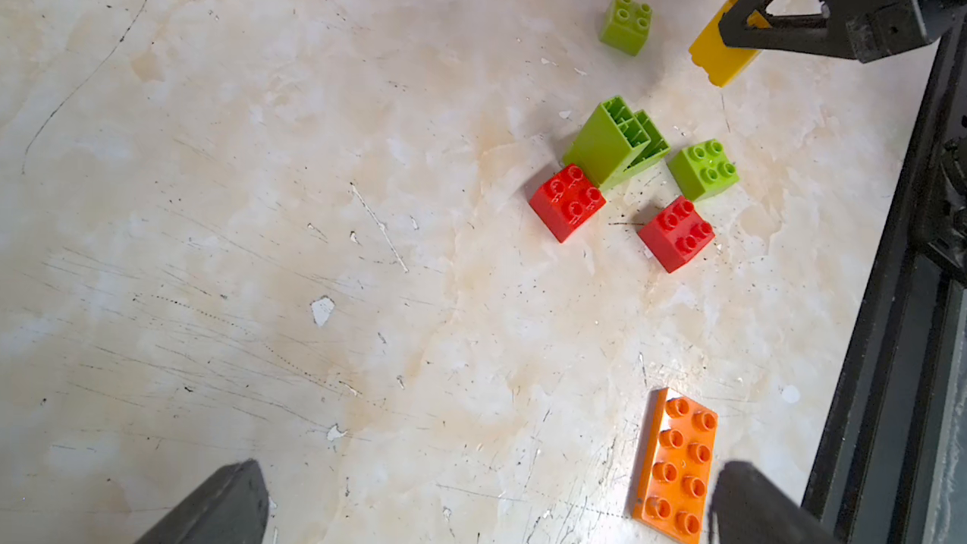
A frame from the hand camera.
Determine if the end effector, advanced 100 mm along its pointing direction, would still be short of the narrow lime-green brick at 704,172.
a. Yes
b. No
a
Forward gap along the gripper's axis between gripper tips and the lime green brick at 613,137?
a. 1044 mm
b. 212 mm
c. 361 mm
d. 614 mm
b
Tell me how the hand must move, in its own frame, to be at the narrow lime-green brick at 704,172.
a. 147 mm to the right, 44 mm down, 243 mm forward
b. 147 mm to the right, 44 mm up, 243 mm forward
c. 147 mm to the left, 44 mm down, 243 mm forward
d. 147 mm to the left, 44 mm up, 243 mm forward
a
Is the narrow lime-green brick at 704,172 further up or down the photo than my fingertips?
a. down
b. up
b
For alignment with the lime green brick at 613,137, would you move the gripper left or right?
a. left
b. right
b
